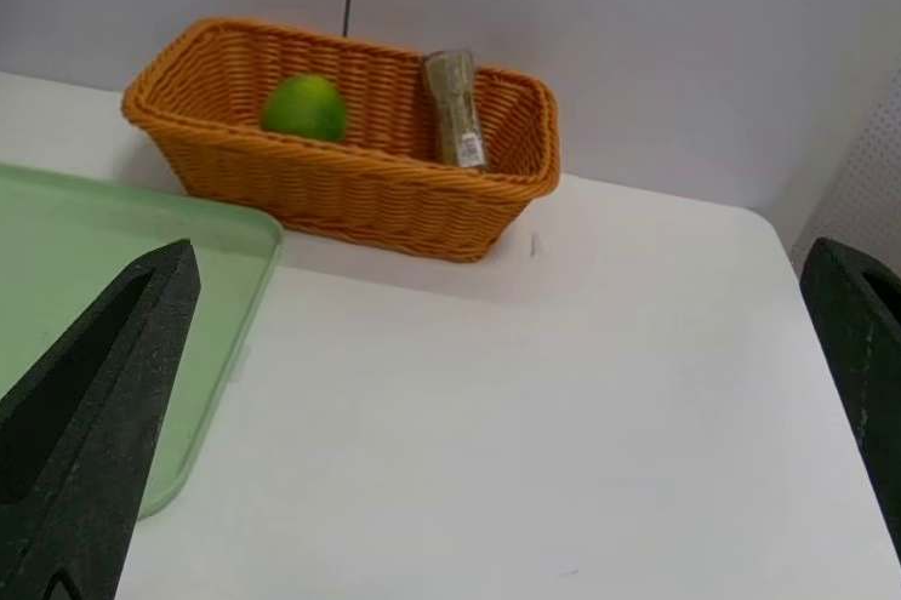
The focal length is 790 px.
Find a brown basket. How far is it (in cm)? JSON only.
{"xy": [360, 192], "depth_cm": 53.3}
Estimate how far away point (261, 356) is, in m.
0.47
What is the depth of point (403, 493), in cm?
40.8
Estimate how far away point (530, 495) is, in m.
0.42
